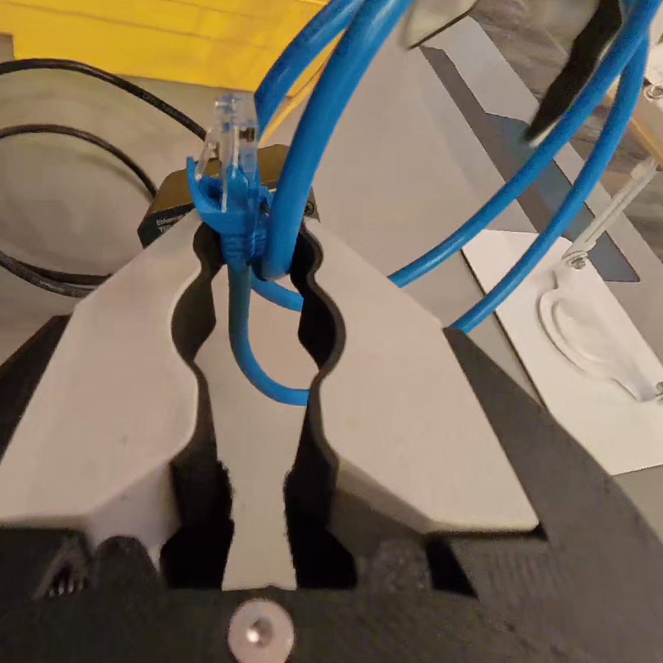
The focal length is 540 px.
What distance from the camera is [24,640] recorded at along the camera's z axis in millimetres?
49

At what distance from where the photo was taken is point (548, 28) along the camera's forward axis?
10.996ft

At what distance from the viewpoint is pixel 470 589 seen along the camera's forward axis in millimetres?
64

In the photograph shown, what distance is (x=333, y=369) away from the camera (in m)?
0.09

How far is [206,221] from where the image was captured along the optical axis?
111 millimetres

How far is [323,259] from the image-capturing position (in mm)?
111

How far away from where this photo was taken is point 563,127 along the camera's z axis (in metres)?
0.17

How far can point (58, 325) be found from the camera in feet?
0.28
